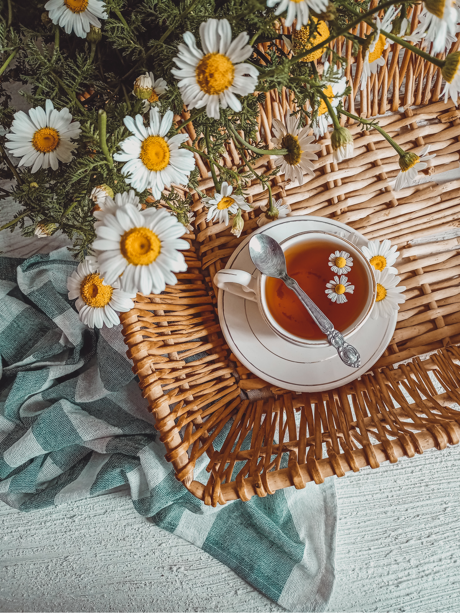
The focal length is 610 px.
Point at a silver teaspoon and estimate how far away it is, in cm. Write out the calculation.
Location: (277, 270)
Endpoints: (252, 236), (358, 366)
Apparent span = sqrt((358 - 252)^2 + (366 - 236)^2) = 168 px
Real span ≈ 13.2 cm
Distance = focal length * real span / apparent span = 610 * 13.2 / 168 = 47.9 cm
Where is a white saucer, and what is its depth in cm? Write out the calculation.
Location: (281, 351)
Endpoints: (241, 243), (335, 387)
Apparent span = sqrt((335 - 241)^2 + (387 - 243)^2) = 172 px
Real span ≈ 14.5 cm
Distance = focal length * real span / apparent span = 610 * 14.5 / 172 = 51.4 cm
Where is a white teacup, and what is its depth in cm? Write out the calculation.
Location: (259, 279)
Endpoints: (218, 287), (374, 283)
Apparent span = sqrt((374 - 218)^2 + (287 - 283)^2) = 156 px
Real span ≈ 12.4 cm
Distance = focal length * real span / apparent span = 610 * 12.4 / 156 = 48.5 cm
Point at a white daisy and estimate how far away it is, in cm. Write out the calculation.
Location: (215, 68)
Endpoints: (211, 117), (218, 19)
Apparent span = sqrt((218 - 211)^2 + (117 - 19)^2) = 98 px
Real span ≈ 5.7 cm
Distance = focal length * real span / apparent span = 610 * 5.7 / 98 = 35.5 cm
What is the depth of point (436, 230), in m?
0.574
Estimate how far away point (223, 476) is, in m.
0.469
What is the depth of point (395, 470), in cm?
65.7
